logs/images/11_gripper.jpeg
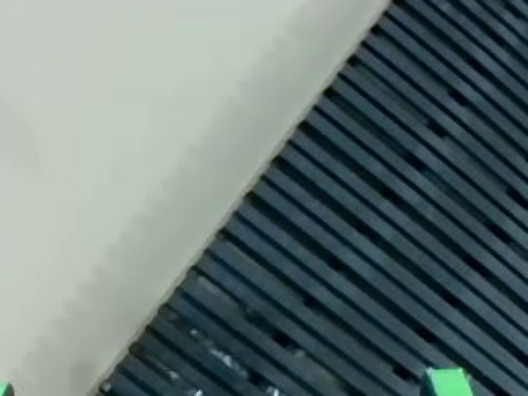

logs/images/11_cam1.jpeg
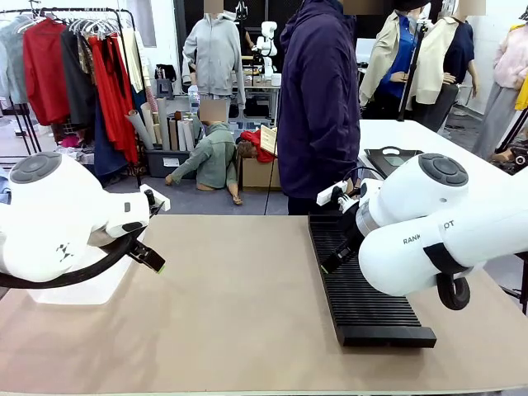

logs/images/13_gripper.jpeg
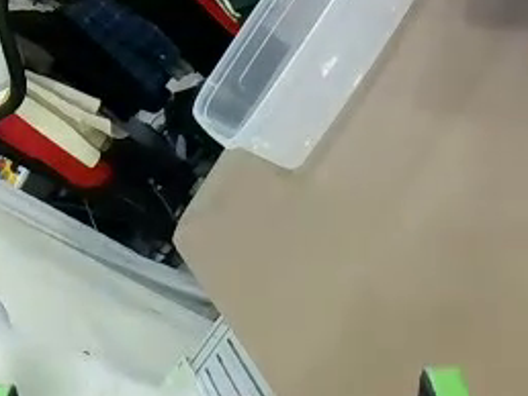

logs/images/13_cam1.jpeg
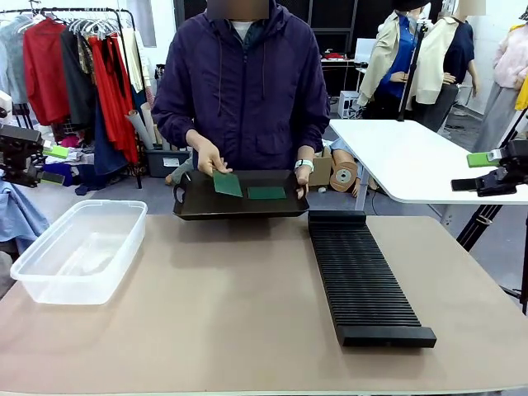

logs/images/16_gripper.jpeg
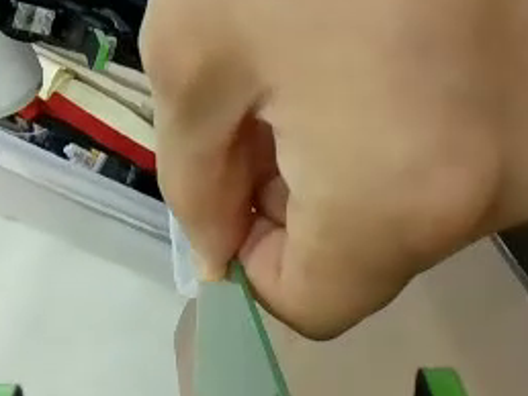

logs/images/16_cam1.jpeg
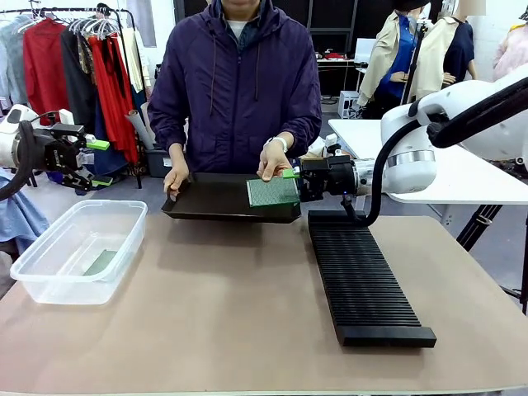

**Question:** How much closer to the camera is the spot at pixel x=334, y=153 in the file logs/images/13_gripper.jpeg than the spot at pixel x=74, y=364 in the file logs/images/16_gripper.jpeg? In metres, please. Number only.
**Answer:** 1.045

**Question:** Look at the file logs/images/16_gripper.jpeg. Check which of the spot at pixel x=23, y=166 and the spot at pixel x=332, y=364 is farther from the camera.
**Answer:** spot at pixel x=23, y=166

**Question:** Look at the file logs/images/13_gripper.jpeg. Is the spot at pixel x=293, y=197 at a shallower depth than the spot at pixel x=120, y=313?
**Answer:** Yes.

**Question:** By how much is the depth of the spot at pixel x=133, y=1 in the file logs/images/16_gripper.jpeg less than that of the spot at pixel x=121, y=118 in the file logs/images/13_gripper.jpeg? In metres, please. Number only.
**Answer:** 0.480

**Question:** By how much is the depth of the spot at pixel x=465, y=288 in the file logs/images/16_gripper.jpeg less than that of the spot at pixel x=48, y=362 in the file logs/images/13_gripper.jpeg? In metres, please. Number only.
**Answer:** 0.484

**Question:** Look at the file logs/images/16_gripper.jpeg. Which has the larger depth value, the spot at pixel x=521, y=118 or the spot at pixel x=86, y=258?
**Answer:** spot at pixel x=86, y=258

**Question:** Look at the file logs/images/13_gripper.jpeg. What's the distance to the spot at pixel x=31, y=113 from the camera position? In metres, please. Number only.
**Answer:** 2.008

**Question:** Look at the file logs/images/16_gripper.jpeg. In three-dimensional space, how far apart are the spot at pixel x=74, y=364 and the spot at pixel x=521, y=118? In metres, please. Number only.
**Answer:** 1.923

